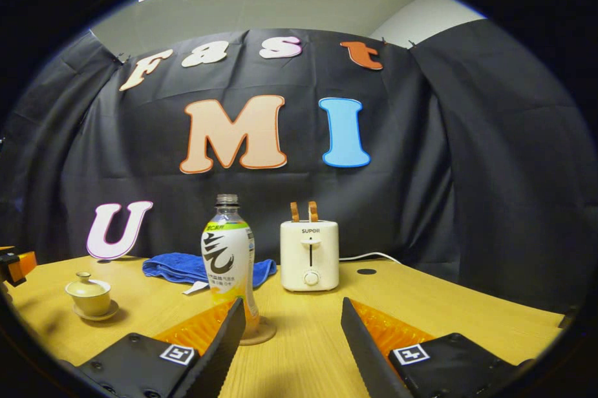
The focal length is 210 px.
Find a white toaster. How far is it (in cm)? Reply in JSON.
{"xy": [309, 238], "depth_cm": 43.5}
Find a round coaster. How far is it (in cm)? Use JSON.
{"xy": [266, 329], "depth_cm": 27.1}
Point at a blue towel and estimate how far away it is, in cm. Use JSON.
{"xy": [177, 266], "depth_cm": 48.5}
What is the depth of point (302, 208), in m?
0.707
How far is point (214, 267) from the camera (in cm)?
22.1
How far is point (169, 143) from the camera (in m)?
0.673
